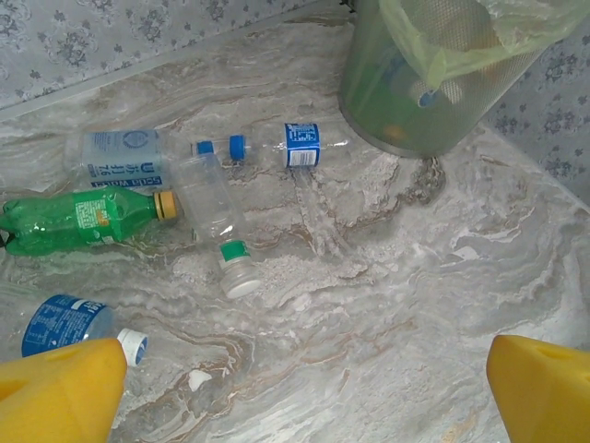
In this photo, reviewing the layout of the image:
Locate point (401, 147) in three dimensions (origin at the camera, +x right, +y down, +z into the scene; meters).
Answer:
(0.148, -0.108, 0.524)

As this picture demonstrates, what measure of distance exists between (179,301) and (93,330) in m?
0.092

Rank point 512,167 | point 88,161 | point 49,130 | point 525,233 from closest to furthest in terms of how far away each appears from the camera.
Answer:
point 88,161 < point 49,130 < point 525,233 < point 512,167

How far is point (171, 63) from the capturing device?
0.555 meters

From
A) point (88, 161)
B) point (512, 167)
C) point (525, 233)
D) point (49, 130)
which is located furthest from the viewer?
point (512, 167)

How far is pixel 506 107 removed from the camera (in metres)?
0.650

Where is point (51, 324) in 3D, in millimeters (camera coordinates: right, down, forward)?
(-207, 85, 299)

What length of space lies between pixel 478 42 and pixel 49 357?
404 millimetres

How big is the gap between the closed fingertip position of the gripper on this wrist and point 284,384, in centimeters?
30.3

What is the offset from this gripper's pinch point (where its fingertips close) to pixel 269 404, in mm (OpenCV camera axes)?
(-31, 145, 262)

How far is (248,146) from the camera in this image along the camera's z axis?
1.581ft

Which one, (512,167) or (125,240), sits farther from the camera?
(512,167)

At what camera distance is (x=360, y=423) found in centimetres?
36.1

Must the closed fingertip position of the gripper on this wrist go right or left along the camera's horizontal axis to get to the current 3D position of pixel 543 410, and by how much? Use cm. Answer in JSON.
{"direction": "right", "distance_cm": 4.8}

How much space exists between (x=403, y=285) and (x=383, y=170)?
0.567 feet

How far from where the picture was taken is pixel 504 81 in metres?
0.413

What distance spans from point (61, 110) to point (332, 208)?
1.269 ft

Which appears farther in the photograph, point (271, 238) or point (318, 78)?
point (318, 78)

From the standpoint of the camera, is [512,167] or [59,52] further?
[512,167]

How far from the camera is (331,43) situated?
644 mm

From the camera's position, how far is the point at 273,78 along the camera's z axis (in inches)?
22.66

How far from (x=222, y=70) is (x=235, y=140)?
0.586ft

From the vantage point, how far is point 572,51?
536mm

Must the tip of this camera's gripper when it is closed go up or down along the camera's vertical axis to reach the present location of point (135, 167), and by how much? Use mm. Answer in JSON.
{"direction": "up", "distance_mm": 96}

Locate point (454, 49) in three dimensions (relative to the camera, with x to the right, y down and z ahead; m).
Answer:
(0.155, -0.173, 0.359)

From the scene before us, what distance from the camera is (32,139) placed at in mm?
451

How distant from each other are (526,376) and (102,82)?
1.959 ft
